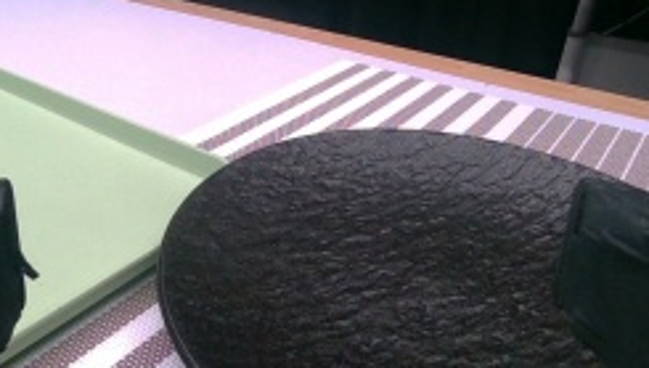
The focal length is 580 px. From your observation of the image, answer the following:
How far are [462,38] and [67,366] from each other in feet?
6.55

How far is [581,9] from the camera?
1.53 metres

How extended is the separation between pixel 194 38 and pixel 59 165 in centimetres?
24.9

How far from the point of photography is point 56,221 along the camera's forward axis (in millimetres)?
251

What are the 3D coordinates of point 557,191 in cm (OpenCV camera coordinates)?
(10.1, 0.3, 27.3)

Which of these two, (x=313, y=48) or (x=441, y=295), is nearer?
(x=441, y=295)

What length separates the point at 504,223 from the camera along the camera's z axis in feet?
0.85

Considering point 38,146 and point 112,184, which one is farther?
point 38,146

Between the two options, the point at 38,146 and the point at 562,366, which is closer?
the point at 562,366

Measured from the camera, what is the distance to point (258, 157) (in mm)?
273

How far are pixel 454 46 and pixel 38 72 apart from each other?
1797mm

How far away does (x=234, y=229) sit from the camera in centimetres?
23.1

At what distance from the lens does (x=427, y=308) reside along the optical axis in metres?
0.21

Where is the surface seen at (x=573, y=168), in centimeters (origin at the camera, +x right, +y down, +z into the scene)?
(11.2, -0.8, 28.3)

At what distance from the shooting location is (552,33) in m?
1.89

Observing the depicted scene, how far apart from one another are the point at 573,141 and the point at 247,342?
260 millimetres

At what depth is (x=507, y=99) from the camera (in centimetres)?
41.6

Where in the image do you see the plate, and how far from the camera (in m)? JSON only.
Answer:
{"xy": [414, 284], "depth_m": 0.223}
